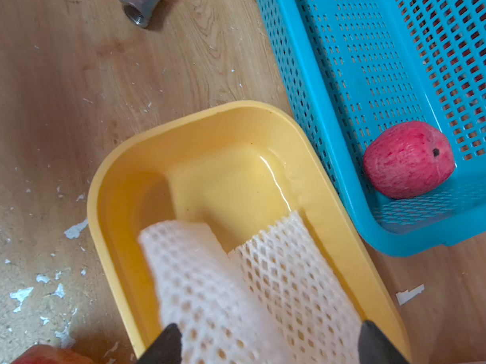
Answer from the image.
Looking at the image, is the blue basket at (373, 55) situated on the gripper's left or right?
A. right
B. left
A.
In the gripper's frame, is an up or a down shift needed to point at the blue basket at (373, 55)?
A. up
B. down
A.
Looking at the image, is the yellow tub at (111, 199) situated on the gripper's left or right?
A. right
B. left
B.
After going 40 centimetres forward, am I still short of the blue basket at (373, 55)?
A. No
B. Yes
A.
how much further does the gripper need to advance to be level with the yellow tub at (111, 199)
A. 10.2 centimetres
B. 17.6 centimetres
A.
